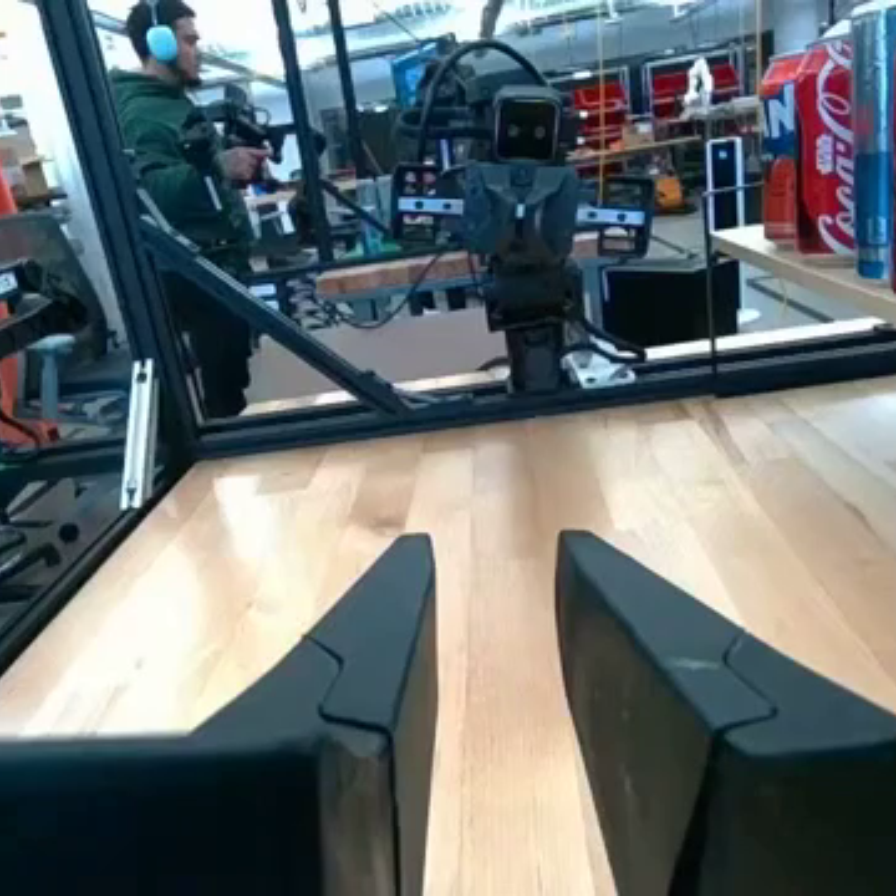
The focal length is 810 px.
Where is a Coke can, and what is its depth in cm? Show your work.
Position in the image: (777, 83)
Opposite edges: (774, 242), (782, 55)
Span in pixels = sqrt((782 - 774)**2 + (242 - 55)**2) = 187 px
Physical span ~ 11.4 cm
Distance from the camera = focal length * physical span / span in pixels = 810 * 11.4 / 187 = 49.4 cm
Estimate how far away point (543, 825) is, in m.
0.308
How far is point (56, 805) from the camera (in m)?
0.036
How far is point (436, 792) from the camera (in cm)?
33.3
